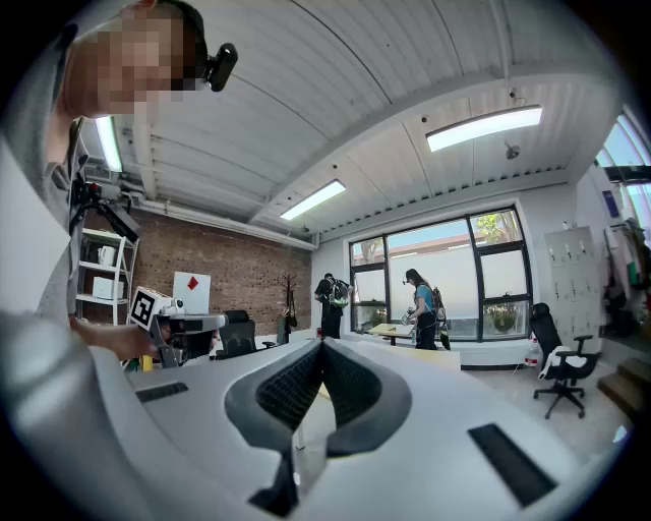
How far into the scene is the red-brick wall seen at (235, 275), counting from the camera?
Answer: 9.1 ft
In this picture, how far from the camera is the spot at (371, 190)?
Answer: 7.5 ft
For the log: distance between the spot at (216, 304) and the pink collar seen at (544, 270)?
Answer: pink collar not found
